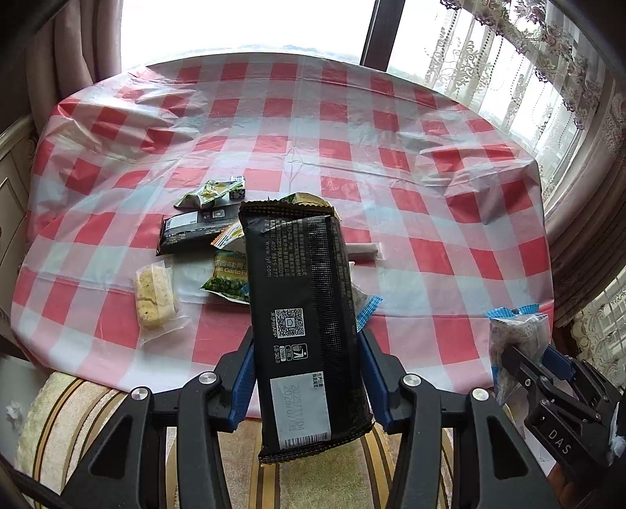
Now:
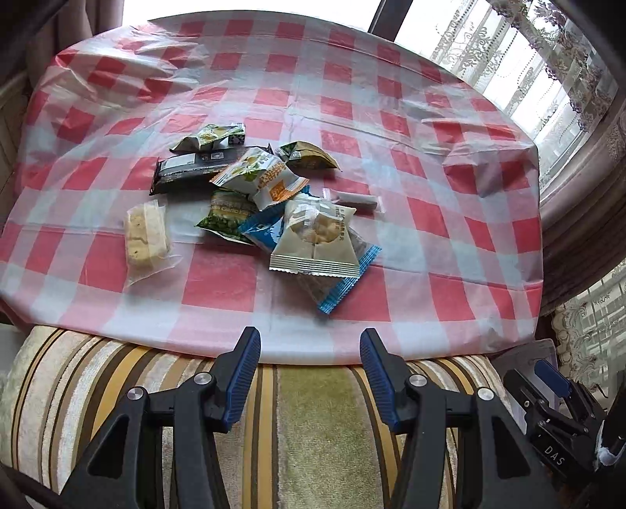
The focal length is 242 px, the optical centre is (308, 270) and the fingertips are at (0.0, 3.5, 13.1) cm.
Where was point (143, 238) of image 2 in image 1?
[153, 299]
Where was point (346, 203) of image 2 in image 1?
[346, 254]
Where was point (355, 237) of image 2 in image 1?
[355, 290]
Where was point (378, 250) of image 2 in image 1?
[379, 301]
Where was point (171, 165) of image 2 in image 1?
[174, 225]
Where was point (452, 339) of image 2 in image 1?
[457, 380]
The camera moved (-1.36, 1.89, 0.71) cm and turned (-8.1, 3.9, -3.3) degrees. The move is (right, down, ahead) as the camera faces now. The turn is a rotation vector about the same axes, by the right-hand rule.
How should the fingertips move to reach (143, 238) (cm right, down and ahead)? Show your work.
Same point in image 1: (153, 299)
Lens distortion: too large to triangulate
Depth by eye: about 16.1 cm
Right of the camera: about -13.3 cm
Down from the camera: about -2.6 cm
Offset = (right, down, depth) - fingertips = (-13.3, -2.6, 16.1) - (0.0, 3.5, 13.1) = (-13.3, -6.1, 3.0) cm
Would closing now pinch that exact spot? no
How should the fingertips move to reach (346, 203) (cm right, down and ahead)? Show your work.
Same point in image 1: (346, 254)
Lens distortion: too large to triangulate
Depth by eye: about 23.6 cm
Right of the camera: about 3.8 cm
Down from the camera: about -6.8 cm
Offset = (right, down, depth) - fingertips = (3.8, -6.8, 23.6) - (0.0, 3.5, 13.1) = (3.8, -10.3, 10.5) cm
Would closing now pinch that exact spot? no
